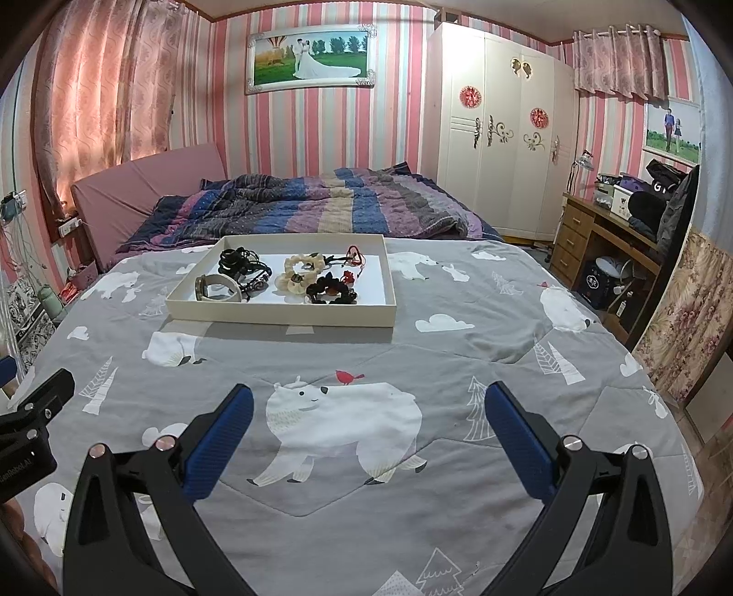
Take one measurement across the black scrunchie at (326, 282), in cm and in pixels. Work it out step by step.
True size ~ 6.2 cm
Edge pixels: (307, 287), (350, 288)
Apparent size = sqrt((350 - 307)**2 + (288 - 287)**2) = 43 px
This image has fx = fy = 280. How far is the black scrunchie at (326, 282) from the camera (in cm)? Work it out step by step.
Depth = focal length * true size / apparent size = 280 * 6.2 / 43 = 40.4 cm
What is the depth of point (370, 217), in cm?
135.5
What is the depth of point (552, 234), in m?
2.63
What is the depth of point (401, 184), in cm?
217.0
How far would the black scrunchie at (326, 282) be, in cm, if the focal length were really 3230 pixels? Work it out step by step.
Depth = focal length * true size / apparent size = 3230 * 6.2 / 43 = 465.7 cm
